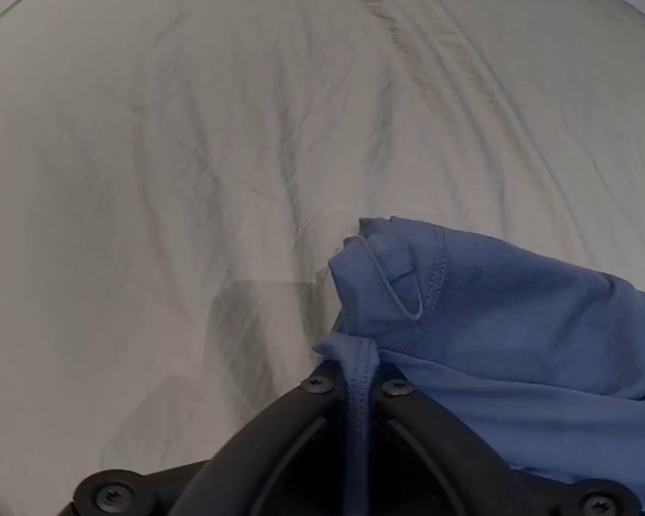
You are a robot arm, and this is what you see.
Where along the depth axis is the spot at <624, 46>, counting from the camera? Answer: 32.8 cm
Am I right that the spot at <411, 217> is closer to the camera than the spot at <463, 489>, or not? Write 1 for yes and 0 for no. Answer: 0
Which is the closer of the two, the spot at <502, 43> or the spot at <337, 142>? Answer: The spot at <337, 142>
In terms of distance from the camera, does the spot at <512, 204> exceed the spot at <89, 324>? Write 1 for yes and 0 for no. Answer: 1
How much distance lies between the spot at <337, 142> and the spot at <89, 324>, point to point? Answer: 15.0 cm
Next, the distance between the spot at <463, 489> and the spot at <502, 43>. Answer: 34.1 cm
